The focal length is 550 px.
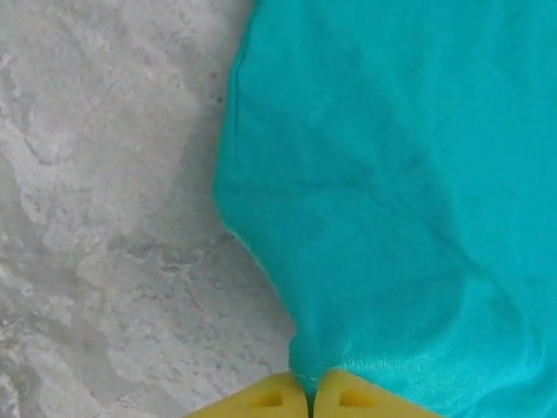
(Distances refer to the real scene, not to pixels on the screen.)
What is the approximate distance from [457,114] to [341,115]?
0.07 meters

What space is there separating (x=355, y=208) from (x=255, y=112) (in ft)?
0.20

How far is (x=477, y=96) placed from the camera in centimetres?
27.4

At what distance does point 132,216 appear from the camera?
216 millimetres

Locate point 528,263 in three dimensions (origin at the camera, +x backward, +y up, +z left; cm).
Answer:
(-28.1, -2.9, -13.2)

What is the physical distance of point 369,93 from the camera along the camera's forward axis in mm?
247

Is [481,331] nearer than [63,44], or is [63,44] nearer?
[63,44]

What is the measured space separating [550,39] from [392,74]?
0.11 m

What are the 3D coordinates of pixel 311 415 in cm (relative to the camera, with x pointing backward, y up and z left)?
(-7.5, -2.8, -0.5)

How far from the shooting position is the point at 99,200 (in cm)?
21.1

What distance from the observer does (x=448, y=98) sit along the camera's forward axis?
0.874 feet

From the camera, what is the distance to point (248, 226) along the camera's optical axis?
0.751 feet

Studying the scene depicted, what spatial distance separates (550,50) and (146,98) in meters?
0.22

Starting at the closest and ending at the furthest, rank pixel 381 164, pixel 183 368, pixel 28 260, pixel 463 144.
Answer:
pixel 28 260
pixel 183 368
pixel 381 164
pixel 463 144

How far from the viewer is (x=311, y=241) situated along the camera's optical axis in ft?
0.77

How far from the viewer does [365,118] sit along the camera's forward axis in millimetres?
246

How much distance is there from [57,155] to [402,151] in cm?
14.8

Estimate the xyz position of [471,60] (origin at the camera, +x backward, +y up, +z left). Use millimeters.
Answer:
(-273, 77, -99)

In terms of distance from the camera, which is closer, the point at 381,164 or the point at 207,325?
the point at 207,325

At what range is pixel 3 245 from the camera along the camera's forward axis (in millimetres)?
199

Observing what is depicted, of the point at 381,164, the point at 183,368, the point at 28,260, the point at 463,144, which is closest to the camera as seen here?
the point at 28,260
